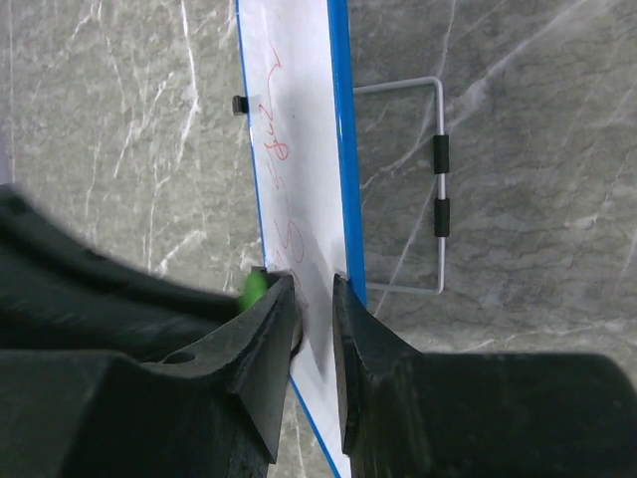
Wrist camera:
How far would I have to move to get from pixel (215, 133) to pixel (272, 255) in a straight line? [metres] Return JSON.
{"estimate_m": 0.160}

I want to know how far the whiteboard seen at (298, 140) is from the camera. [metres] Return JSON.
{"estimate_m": 0.188}

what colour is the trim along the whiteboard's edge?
Blue

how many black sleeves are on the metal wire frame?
There are two black sleeves on the wire frame.

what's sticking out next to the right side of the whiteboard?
A bent metal wire frame sticks out next to the board's right side.

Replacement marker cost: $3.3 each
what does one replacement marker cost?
One replacement marker costs $3.3.

